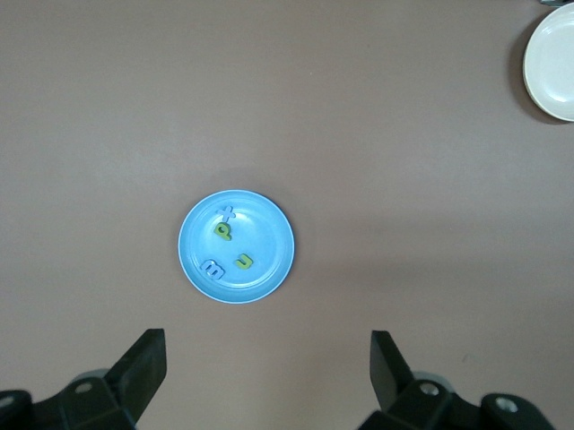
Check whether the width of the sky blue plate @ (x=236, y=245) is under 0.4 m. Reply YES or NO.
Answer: YES
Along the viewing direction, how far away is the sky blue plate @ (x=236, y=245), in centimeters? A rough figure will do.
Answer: Approximately 62 cm
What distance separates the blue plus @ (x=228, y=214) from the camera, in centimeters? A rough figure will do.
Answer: Approximately 61 cm
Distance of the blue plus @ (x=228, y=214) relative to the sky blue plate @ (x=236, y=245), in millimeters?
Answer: Approximately 58 mm
